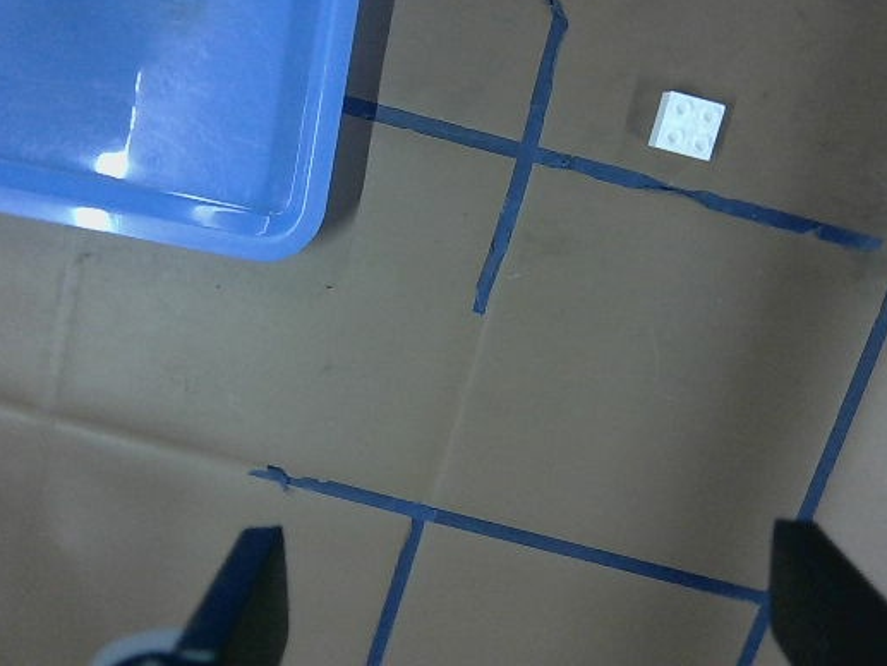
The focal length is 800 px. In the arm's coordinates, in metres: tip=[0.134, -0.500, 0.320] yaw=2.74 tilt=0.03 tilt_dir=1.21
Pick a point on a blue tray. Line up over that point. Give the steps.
Blue tray: pixel (136, 9)
Going straight down, the gripper lands at: (488, 280)
Gap right in the image ≈ -0.195 m
Gap up in the image ≈ 0.160 m
Image right, in the arm's axes = (cos(yaw), sin(yaw)) = (cos(2.74), sin(2.74)) = (-0.920, 0.391)
Image up, in the arm's axes = (-sin(yaw), cos(yaw)) = (-0.391, -0.920)
Move = gap right × image right + gap up × image up = -0.195 × (-0.920, 0.391) + 0.160 × (-0.391, -0.920) = (0.117, -0.223) m
New position = tip + move = (0.134, -0.500) + (0.117, -0.223) = (0.251, -0.723) m
Length of the move = √(0.117² + (-0.223)²) = 0.252 m
Lined up before moving (within 0.02 m)? 0.252 ≥ 0.02, so no
